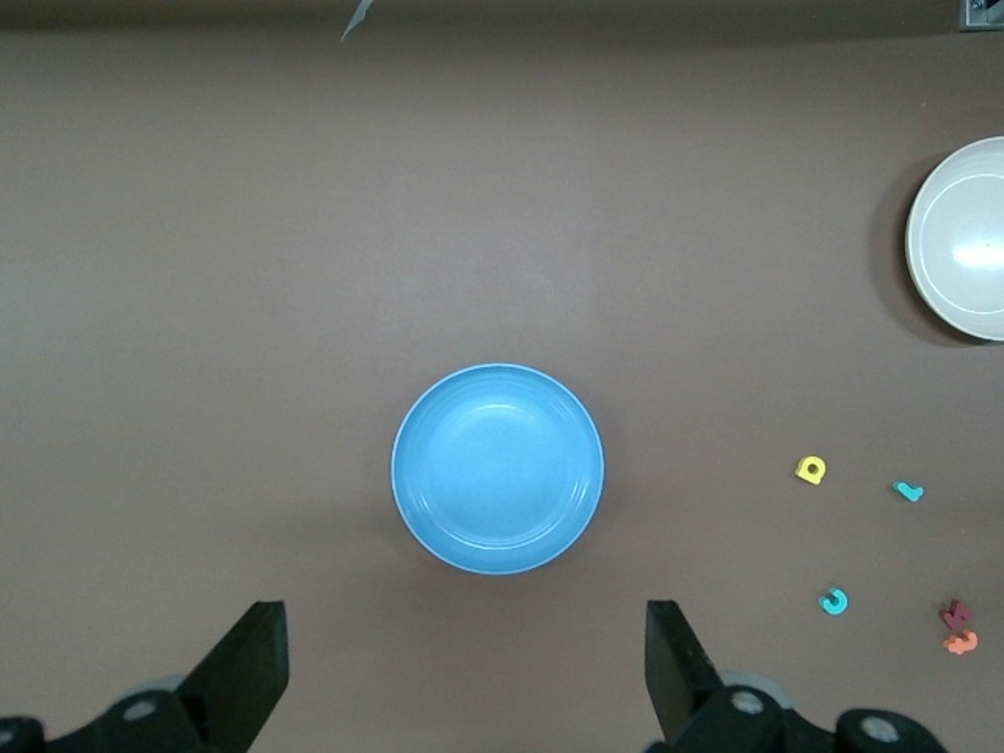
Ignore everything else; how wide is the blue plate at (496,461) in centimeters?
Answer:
around 19.7 centimetres
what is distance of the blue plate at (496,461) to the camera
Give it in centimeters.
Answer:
around 58.3 centimetres
